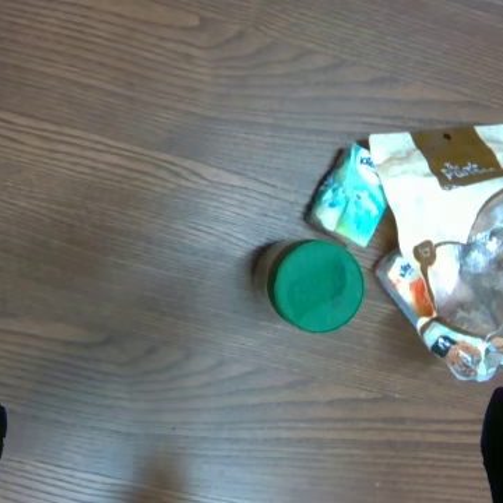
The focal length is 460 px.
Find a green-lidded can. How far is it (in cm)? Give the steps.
Pixel: (310, 280)
Endpoints: (310, 241), (310, 330)
Size in pixels = 330 - 241 = 89 px
Real size ≈ 6.2 cm
Distance = focal length · real size / size in pixels = 460 · 6.2 / 89 = 32.0 cm
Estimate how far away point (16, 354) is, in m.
0.377
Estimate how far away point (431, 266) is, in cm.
37.7
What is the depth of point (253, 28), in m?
0.391
